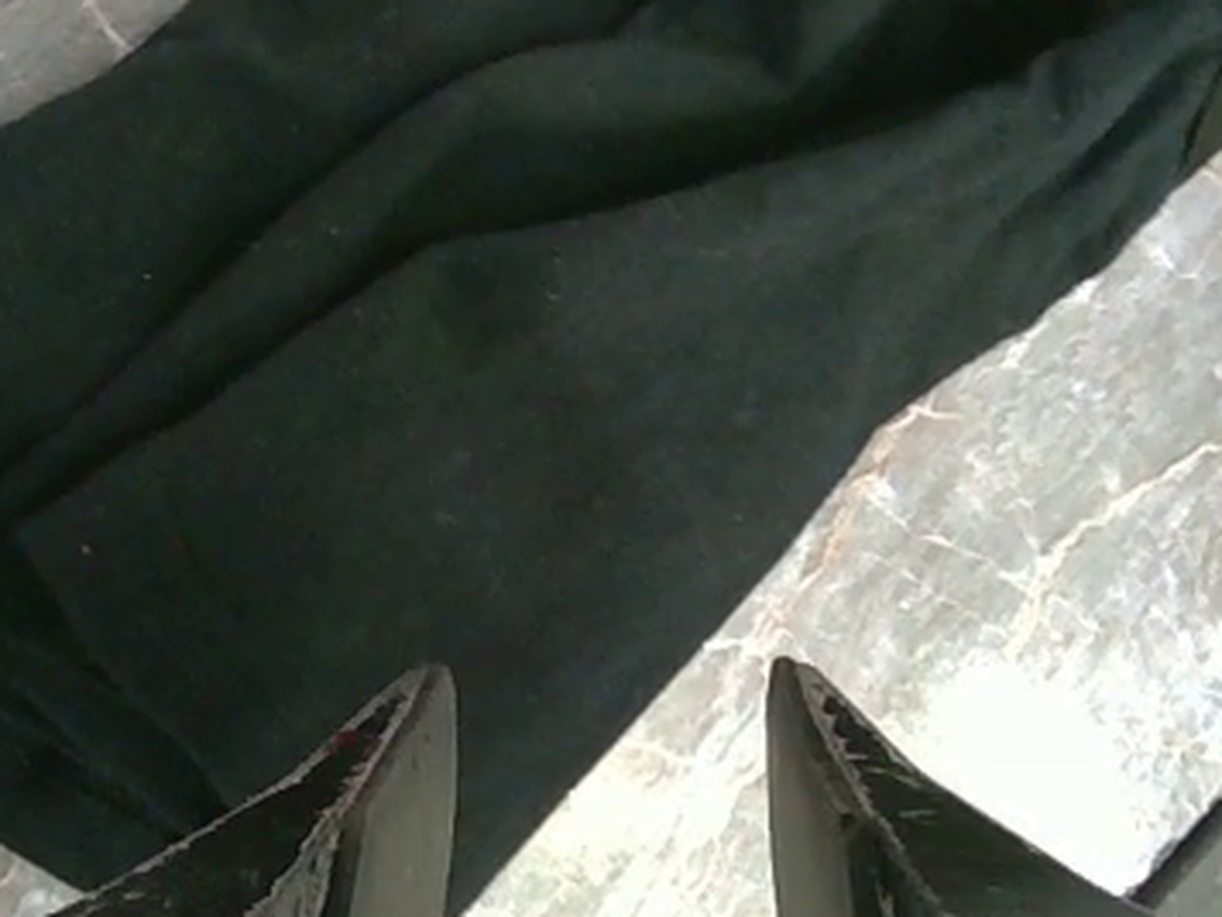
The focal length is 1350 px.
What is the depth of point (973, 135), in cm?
17.1
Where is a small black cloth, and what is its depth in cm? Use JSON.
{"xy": [478, 279], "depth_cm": 16.5}
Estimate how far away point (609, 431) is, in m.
0.19
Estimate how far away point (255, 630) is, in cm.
16.2
